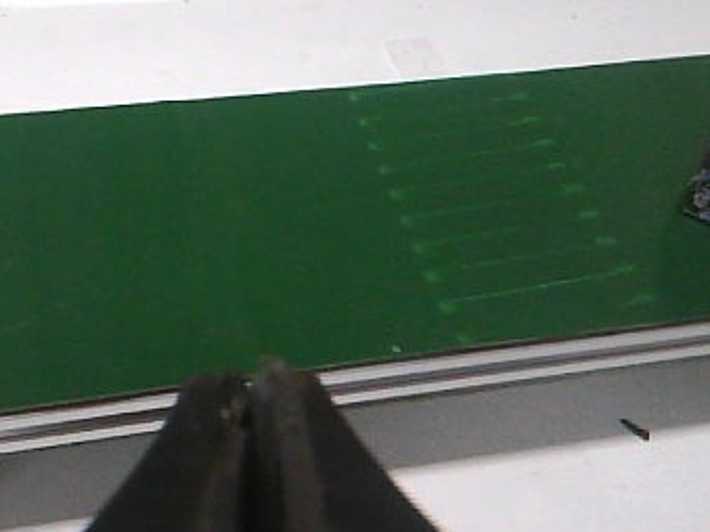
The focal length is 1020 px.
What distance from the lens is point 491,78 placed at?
47.1 centimetres

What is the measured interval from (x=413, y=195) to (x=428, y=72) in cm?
19.2

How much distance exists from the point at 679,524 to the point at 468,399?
8.9 cm

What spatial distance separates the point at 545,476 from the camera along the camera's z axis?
41.5 centimetres

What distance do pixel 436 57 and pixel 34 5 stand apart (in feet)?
0.776

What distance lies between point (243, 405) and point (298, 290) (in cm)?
25.7

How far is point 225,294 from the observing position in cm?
36.4

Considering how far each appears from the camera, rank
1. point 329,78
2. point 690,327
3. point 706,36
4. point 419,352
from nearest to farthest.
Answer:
point 419,352 → point 690,327 → point 329,78 → point 706,36

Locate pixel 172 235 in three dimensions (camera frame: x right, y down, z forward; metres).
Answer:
(-0.068, -0.011, 0.379)

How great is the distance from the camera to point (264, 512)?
104 millimetres

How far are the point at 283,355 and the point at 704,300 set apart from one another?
156 millimetres

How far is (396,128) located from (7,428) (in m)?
0.205

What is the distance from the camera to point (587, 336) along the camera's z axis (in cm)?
37.4

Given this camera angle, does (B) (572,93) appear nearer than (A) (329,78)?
Yes

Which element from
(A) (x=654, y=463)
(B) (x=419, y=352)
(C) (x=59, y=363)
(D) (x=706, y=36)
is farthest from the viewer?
(D) (x=706, y=36)

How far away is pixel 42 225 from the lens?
0.375 meters

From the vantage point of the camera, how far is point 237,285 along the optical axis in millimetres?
367

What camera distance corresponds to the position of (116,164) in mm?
402

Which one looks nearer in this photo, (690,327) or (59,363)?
(59,363)

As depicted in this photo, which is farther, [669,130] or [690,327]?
[669,130]

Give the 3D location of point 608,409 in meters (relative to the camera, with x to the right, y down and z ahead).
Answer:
(0.103, 0.058, 0.441)

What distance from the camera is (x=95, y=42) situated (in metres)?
0.564

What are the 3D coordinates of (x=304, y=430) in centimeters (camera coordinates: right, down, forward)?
(-0.5, 1.6, 10.2)
